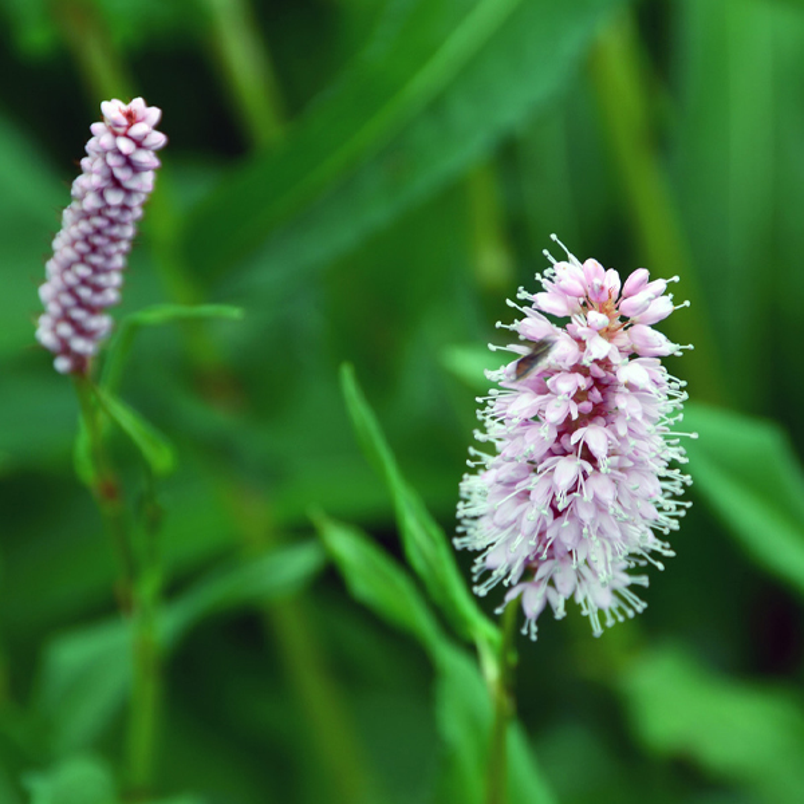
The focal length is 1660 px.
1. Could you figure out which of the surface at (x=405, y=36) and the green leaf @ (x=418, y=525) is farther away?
the surface at (x=405, y=36)
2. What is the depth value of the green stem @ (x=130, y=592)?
274 mm
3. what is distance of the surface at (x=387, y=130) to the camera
344 mm
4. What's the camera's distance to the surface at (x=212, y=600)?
302 mm
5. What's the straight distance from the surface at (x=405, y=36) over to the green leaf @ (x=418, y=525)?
133 mm
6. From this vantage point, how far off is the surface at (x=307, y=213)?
350 mm
